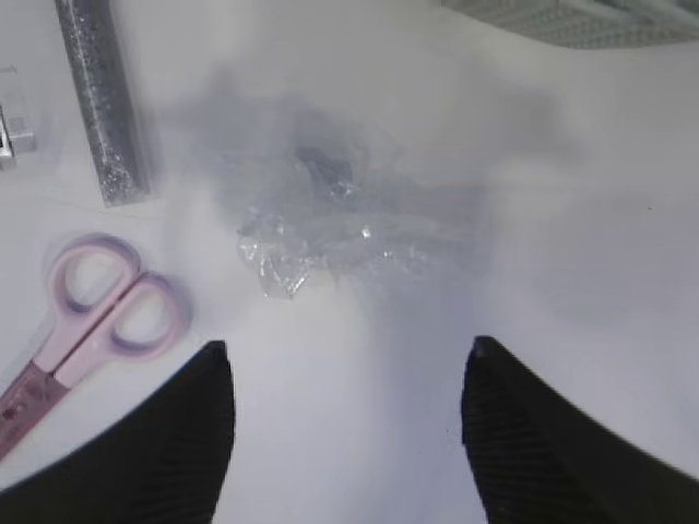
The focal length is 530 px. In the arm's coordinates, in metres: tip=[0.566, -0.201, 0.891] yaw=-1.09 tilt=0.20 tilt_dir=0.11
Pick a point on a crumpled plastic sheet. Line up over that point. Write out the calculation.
Crumpled plastic sheet: at (333, 235)
Going straight down, the gripper lands at: (324, 247)
Error right in the image ≈ 0.004 m
Error up in the image ≈ 0.005 m
Image right, in the arm's axes = (cos(yaw), sin(yaw)) = (cos(-1.09), sin(-1.09)) = (0.462, -0.887)
Image up, in the arm's axes = (-sin(yaw), cos(yaw)) = (0.887, 0.462)
Move = error right × image right + error up × image up = 0.004 × (0.462, -0.887) + 0.005 × (0.887, 0.462) = (0.006, -0.001) m
New position = tip + move = (0.566, -0.201) + (0.006, -0.001) = (0.572, -0.202) m
Length of the move = √(0.006² + (-0.001)²) = 0.006 m
Lined up before moving (within 0.02 m)? 0.006 < 0.02, so yes
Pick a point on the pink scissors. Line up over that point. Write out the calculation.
Pink scissors: at (93, 323)
Going straight down, the gripper lands at: (324, 247)
Error right in the image ≈ -0.089 m
Error up in the image ≈ -0.026 m
Image right, in the arm's axes = (cos(yaw), sin(yaw)) = (cos(-1.09), sin(-1.09)) = (0.462, -0.887)
Image up, in the arm's axes = (-sin(yaw), cos(yaw)) = (0.887, 0.462)
Move = error right × image right + error up × image up = -0.089 × (0.462, -0.887) + (-0.026) × (0.887, 0.462) = (-0.064, 0.067) m
New position = tip + move = (0.566, -0.201) + (-0.064, 0.067) = (0.502, -0.134) m
Length of the move = √((-0.064)² + 0.067²) = 0.093 m
Lined up before moving (within 0.02 m)? 0.093 ≥ 0.02, so no
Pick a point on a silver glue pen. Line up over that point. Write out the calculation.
Silver glue pen: at (102, 104)
Going straight down, the gripper lands at: (324, 247)
Error right in the image ≈ -0.078 m
Error up in the image ≈ 0.055 m
Image right, in the arm's axes = (cos(yaw), sin(yaw)) = (cos(-1.09), sin(-1.09)) = (0.462, -0.887)
Image up, in the arm's axes = (-sin(yaw), cos(yaw)) = (0.887, 0.462)
Move = error right × image right + error up × image up = -0.078 × (0.462, -0.887) + 0.055 × (0.887, 0.462) = (0.013, 0.095) m
New position = tip + move = (0.566, -0.201) + (0.013, 0.095) = (0.579, -0.106) m
Length of the move = √(0.013² + 0.095²) = 0.096 m
Lined up before moving (within 0.02 m)? 0.096 ≥ 0.02, so no
